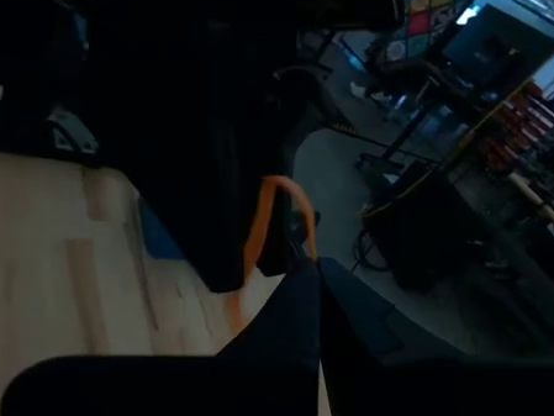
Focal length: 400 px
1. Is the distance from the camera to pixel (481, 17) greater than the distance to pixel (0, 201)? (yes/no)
yes
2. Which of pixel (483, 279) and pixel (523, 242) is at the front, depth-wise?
pixel (523, 242)
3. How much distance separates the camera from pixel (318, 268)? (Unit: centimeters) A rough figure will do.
10
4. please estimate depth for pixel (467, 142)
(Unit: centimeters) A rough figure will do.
253
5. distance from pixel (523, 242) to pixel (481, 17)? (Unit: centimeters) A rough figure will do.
150
